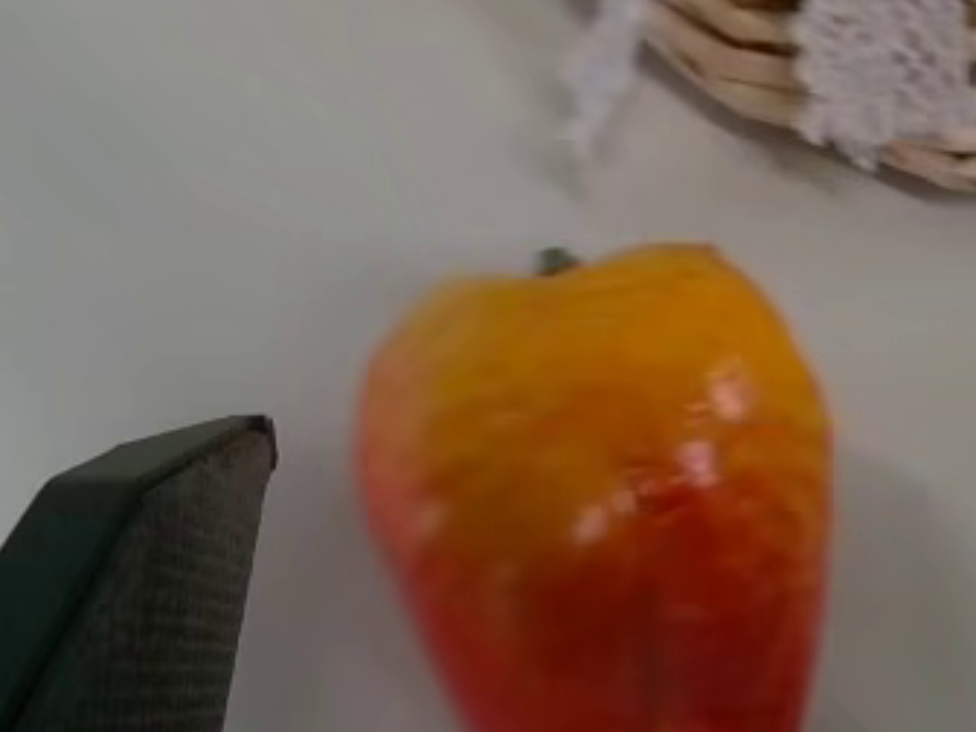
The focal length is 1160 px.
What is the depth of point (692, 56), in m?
0.20
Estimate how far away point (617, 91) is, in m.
0.20
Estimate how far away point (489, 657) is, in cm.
11.9
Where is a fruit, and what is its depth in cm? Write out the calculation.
Location: (596, 442)
Opposite edges: (427, 640), (828, 455)
Size in the image = sqrt((828 - 427)^2 + (640 - 455)^2) = 442 px
True size ≈ 4.8 cm
Distance = focal length * true size / size in the image = 1160 * 4.8 / 442 = 12.6 cm
